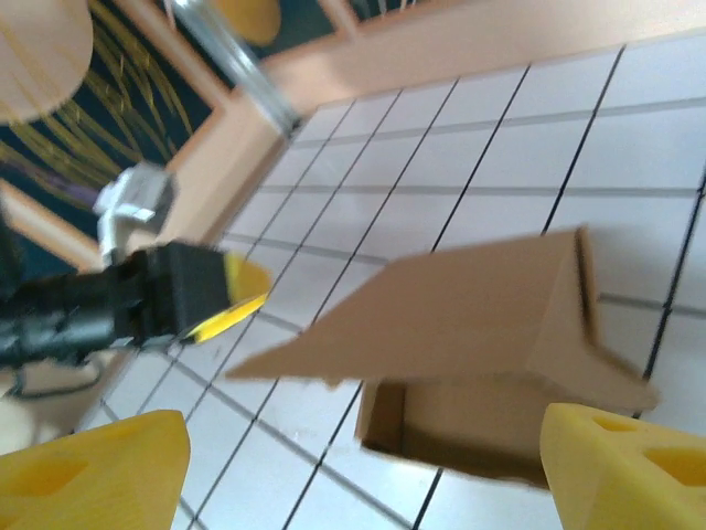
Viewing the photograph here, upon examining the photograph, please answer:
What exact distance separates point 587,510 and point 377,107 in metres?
0.666

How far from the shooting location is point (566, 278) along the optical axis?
25.7 cm

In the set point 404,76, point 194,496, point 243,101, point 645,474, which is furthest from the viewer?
point 243,101

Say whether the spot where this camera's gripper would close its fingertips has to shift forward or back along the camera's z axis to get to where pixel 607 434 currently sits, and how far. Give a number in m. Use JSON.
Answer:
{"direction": "back", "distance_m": 0.019}

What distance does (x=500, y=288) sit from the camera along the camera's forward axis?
0.253 meters

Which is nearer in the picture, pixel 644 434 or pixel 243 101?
pixel 644 434

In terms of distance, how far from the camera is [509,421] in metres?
0.295

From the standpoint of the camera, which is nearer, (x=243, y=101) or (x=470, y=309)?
(x=470, y=309)

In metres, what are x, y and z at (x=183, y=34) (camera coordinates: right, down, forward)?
(-0.283, -0.393, 0.723)

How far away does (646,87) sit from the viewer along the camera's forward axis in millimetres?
401

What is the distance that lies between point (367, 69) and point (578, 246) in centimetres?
48.7

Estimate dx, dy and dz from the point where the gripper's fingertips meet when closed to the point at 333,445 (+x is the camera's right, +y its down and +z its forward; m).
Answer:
(-0.018, 0.113, 0.270)

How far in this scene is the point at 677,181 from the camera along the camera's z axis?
0.330 metres

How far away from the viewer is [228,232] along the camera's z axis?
28.00 inches

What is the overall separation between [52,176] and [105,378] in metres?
0.326

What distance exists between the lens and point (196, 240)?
0.789 m

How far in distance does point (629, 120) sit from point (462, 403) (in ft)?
0.970

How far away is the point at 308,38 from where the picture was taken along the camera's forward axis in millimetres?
672

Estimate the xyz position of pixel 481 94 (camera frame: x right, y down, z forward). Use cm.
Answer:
(16.1, -21.8, 54.1)

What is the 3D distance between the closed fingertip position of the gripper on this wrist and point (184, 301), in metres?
0.202

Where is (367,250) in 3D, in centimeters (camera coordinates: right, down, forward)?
(1.7, -2.2, 48.9)

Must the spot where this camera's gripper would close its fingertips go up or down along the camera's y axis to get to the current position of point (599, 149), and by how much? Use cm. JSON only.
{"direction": "up", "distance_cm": 14.2}

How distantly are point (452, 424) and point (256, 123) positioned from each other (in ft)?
2.308

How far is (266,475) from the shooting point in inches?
15.11

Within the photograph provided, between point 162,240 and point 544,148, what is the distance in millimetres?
612

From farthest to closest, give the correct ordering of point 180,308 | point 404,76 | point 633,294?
point 404,76 → point 633,294 → point 180,308
